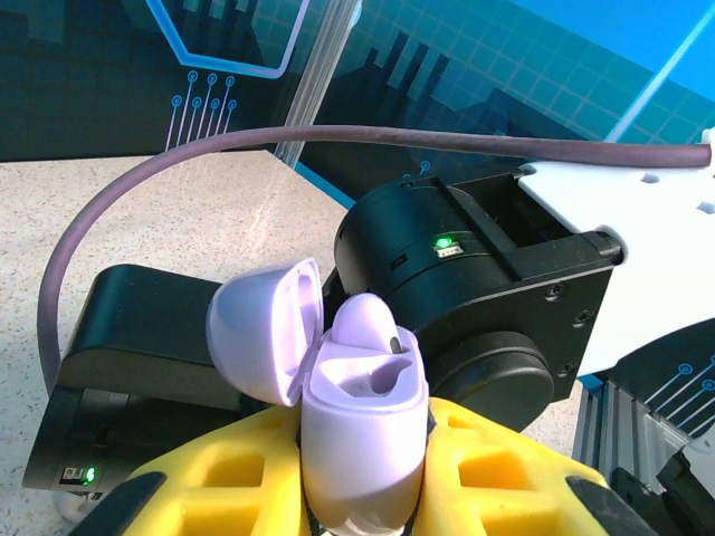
The z-distance from the camera to pixel x=188, y=335 is 12.2 centimeters.
Pixel x=16, y=367 and the open purple charging case at x=364, y=415 are 36.7 centimeters apart.
Looking through the camera, the open purple charging case at x=364, y=415 is about 6.1 centimeters away.
The distance between the lens and pixel x=612, y=396 is 66.9 centimeters.
Along the camera's viewing axis, pixel x=361, y=503 is 6.5 centimeters out.
In this image, the depth of pixel x=611, y=188 is roughly 13.5 centimeters.
